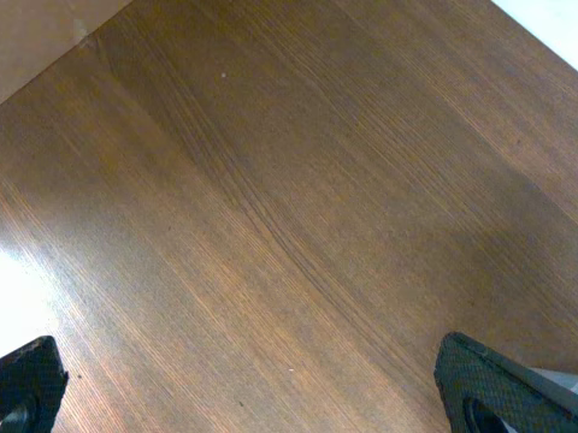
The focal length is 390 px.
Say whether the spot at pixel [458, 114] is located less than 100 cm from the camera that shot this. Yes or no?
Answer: yes
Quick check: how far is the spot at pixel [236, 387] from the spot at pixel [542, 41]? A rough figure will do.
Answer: 56 cm
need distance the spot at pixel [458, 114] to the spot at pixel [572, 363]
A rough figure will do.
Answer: Close to 30 cm.
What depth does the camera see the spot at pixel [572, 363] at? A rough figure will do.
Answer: Around 44 cm.
